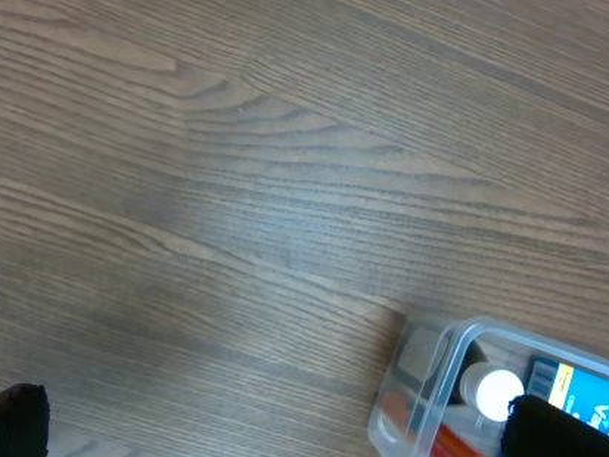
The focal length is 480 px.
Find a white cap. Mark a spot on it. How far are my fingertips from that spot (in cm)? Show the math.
Where the fingertips would meet: at (270, 412), depth ~ 9.5 cm
White cap: at (490, 384), depth ~ 27.1 cm
Forward = object depth - fingertip depth = 27.1 - 9.5 = 17.6 cm
Right of the fingertips ~ 12.4 cm
Down from the fingertips ~ 4.6 cm
Straight-line distance = sqrt(forward**2 + right**2 + down**2) = sqrt(17.6**2 + 12.4**2 + 4.6**2) = 22.0 cm
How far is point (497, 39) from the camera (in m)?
0.39
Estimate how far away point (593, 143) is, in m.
0.41
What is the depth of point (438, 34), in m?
0.38
